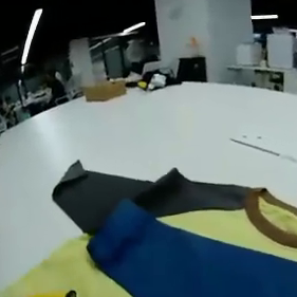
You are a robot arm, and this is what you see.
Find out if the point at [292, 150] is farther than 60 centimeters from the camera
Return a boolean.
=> False
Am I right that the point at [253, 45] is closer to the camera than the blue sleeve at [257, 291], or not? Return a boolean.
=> False
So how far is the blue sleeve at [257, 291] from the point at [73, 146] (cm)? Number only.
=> 59.0
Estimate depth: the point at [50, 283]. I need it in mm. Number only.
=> 204
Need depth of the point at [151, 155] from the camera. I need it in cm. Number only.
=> 45.5
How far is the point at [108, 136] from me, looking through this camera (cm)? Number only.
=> 63.2
